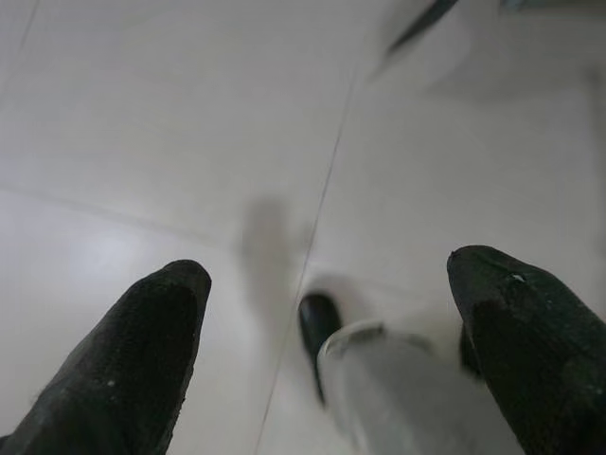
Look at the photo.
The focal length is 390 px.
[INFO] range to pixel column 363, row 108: 68 centimeters.
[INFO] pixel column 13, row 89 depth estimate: 71 centimeters.
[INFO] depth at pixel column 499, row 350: 7 centimeters.
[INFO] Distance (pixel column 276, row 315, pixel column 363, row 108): 39 centimeters.
